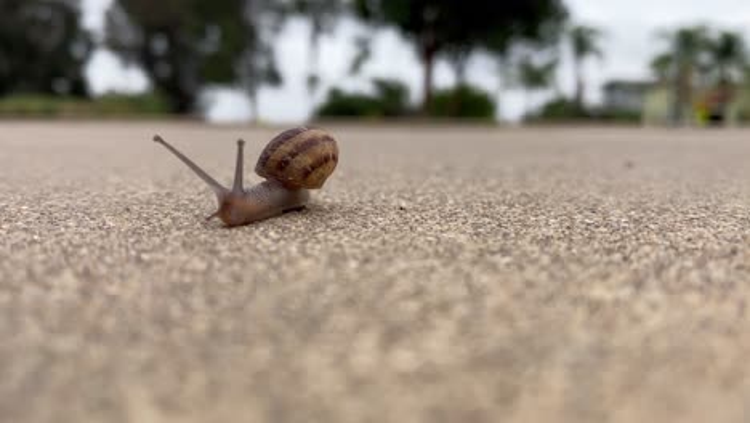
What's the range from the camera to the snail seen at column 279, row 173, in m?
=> The snail seen at column 279, row 173 sits about 0.303 meters away.
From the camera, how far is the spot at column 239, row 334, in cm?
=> Roughly 28.4 centimeters.
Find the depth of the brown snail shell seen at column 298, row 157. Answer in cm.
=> 30.3 centimeters or so.
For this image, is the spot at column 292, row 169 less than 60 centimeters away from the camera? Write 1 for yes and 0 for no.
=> 1
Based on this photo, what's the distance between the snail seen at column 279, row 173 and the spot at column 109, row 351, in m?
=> I get 0.073 meters.
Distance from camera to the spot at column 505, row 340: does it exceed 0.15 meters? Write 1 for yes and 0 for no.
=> 1
